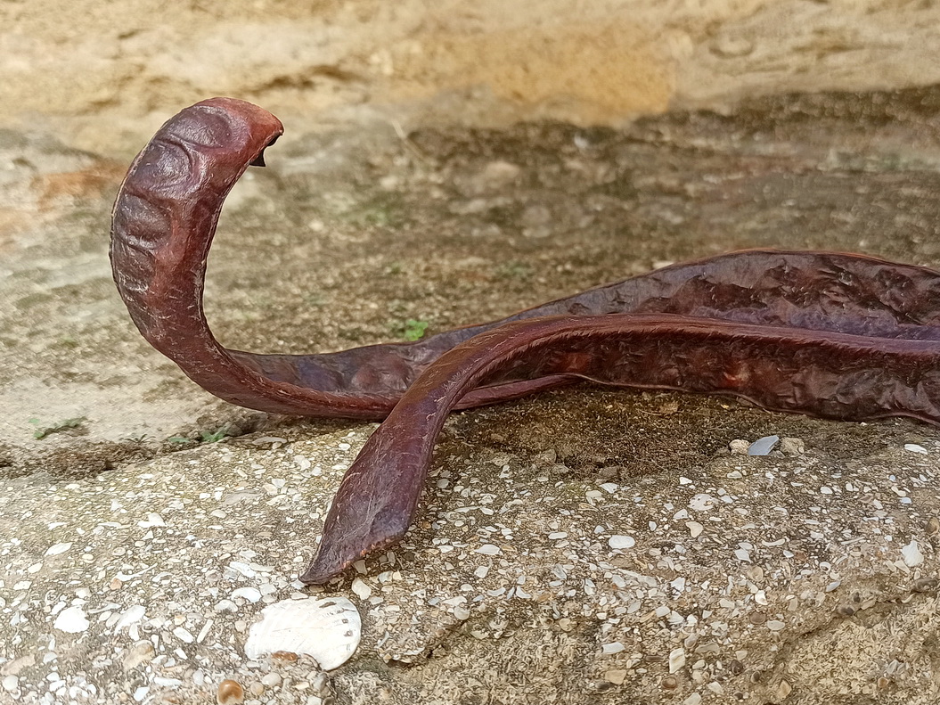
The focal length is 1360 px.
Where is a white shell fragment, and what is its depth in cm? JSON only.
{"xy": [307, 630], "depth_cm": 25.4}
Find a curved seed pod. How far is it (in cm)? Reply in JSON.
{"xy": [617, 344], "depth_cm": 29.2}
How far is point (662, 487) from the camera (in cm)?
28.5
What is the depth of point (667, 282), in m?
0.301
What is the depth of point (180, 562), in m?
0.265
